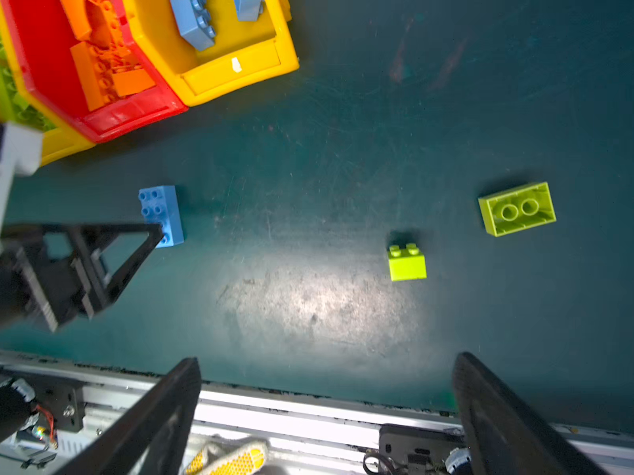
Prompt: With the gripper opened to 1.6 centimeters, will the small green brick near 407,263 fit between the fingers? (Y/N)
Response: N

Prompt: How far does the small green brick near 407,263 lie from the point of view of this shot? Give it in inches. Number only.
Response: 9.6

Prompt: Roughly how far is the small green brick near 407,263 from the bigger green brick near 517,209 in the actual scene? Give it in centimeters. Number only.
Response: 10.2

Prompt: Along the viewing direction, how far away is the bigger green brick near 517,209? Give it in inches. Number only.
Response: 9.1

